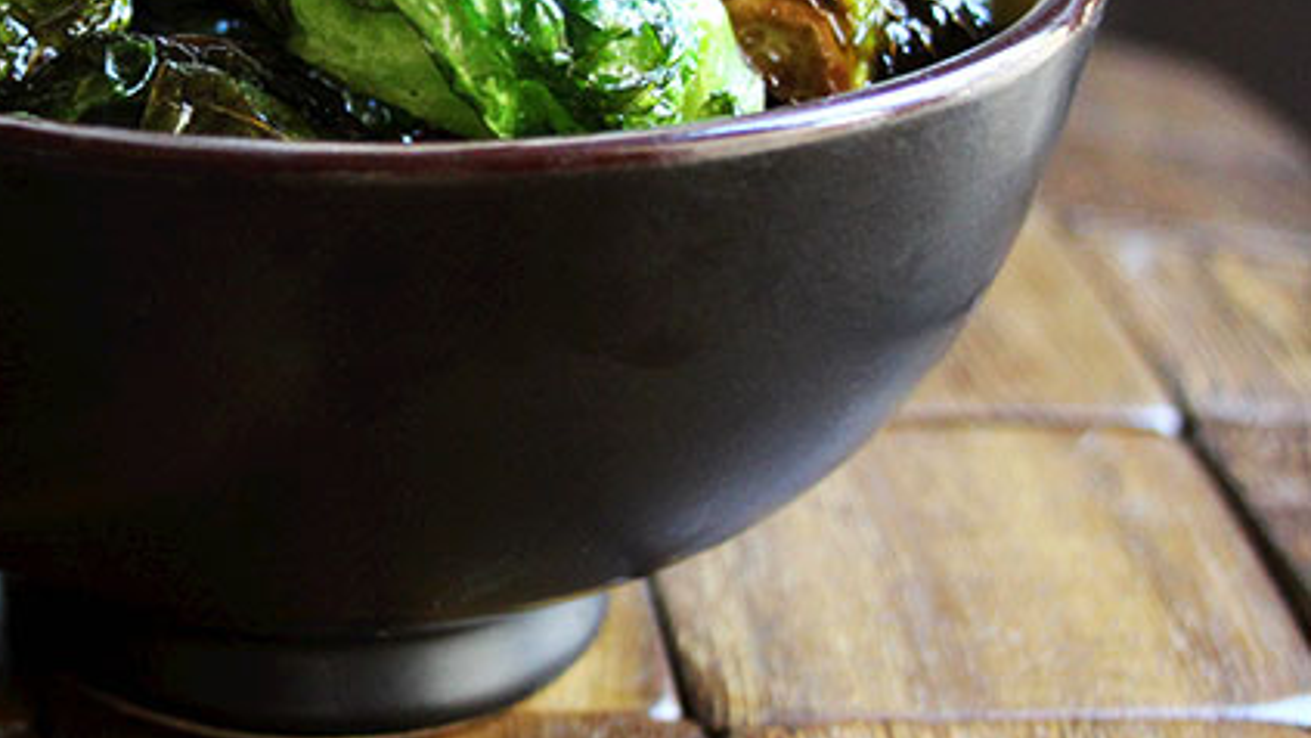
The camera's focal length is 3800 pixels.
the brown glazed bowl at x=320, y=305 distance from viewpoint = 11.9 inches
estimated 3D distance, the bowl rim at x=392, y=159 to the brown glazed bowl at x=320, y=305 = 0.6 inches
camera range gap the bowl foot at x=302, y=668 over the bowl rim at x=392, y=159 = 2.0 inches
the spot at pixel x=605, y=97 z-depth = 12.3 inches
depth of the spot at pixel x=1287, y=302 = 17.4 inches
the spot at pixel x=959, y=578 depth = 15.0 inches
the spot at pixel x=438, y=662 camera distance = 13.8 inches
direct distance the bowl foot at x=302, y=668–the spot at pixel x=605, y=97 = 2.6 inches
